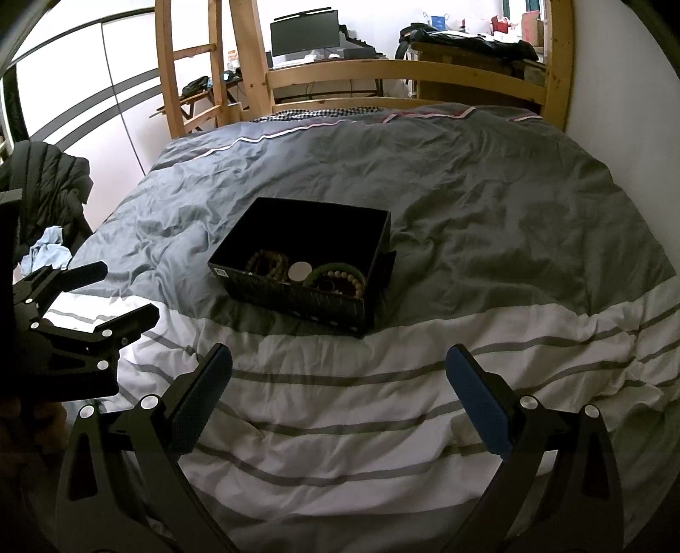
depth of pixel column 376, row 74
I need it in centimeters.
Around 65.2cm.
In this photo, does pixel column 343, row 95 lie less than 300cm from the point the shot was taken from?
Yes
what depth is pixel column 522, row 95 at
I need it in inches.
Maybe 21.6in.
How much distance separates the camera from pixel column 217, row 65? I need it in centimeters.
About 63.6cm.
